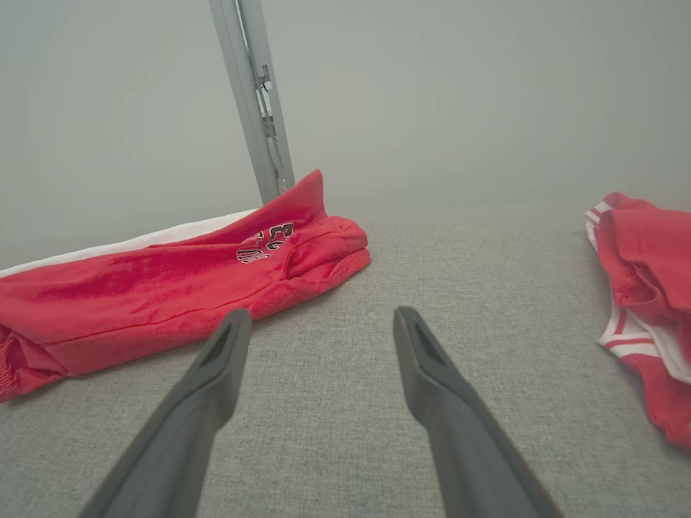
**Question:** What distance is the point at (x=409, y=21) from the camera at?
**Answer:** Approx. 21.3 in.

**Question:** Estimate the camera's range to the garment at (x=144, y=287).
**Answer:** Approx. 9.5 in.

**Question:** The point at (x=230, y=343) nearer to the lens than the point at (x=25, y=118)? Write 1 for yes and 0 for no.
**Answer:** 1

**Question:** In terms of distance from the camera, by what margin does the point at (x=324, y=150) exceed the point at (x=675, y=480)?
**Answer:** Approx. 20.3 in.

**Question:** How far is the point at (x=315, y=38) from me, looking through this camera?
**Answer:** Approx. 22.3 in.

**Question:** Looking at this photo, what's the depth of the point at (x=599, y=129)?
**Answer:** Approx. 23.1 in.

